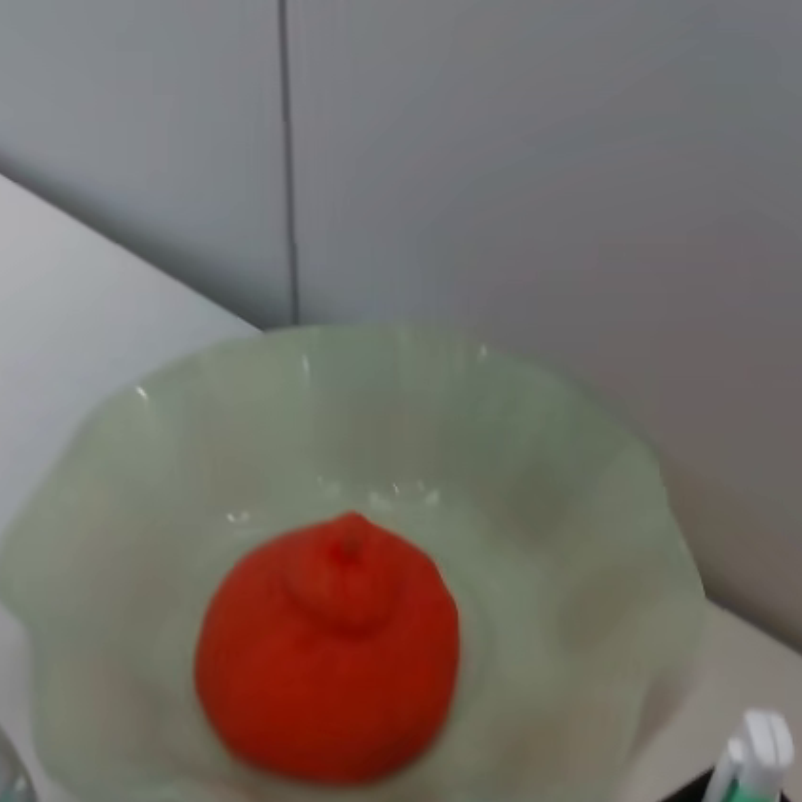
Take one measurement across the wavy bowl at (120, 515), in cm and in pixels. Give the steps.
True span ≈ 20.5 cm
Edge pixels: (33, 687), (670, 510)
Span in pixels = √((670 − 33)² + (687 − 510)²) = 661 px
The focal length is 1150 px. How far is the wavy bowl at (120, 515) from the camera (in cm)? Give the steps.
Depth = focal length × true span ÷ span in pixels = 1150 × 20.5 ÷ 661 = 35.7 cm
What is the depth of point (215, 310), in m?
0.523
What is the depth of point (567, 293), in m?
0.410
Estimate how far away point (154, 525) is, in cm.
39.8
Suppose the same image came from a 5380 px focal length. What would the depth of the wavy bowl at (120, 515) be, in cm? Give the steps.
Depth = focal length × true span ÷ span in pixels = 5380 × 20.5 ÷ 661 = 166.9 cm
